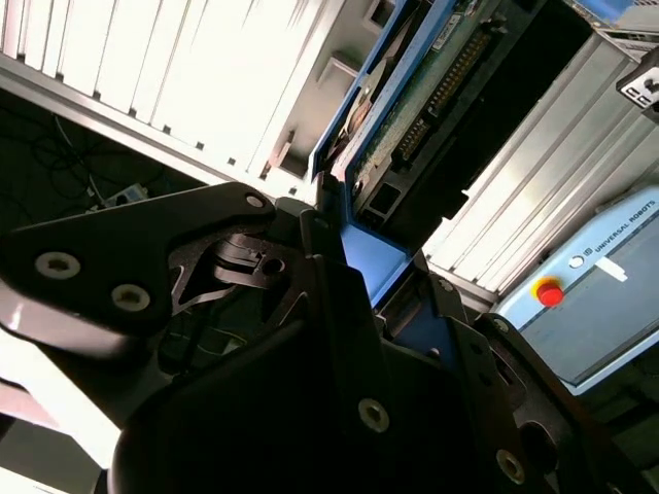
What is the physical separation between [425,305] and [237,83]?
38.9 centimetres

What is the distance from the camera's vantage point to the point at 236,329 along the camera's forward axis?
1645 mm

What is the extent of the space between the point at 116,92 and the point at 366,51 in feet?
0.892

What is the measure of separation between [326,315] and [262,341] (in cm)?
1.4

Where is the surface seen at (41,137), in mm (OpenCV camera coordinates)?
(-930, -350, 1307)

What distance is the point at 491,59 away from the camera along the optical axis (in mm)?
108

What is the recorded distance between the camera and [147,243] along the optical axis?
0.261 ft

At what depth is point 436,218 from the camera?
0.131 metres

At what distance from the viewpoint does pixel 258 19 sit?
0.403 meters

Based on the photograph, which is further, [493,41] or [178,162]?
[178,162]

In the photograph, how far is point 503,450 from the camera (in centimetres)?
7.5

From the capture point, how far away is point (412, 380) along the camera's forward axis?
3.37 inches

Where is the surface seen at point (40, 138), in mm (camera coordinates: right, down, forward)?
(-934, -347, 1309)

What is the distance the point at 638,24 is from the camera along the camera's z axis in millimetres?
319

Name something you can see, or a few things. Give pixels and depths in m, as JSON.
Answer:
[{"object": "red button", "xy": [551, 294], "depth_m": 0.505}]

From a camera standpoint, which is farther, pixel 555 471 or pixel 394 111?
pixel 394 111

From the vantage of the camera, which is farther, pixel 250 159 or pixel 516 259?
pixel 516 259

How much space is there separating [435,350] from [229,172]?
0.426 metres
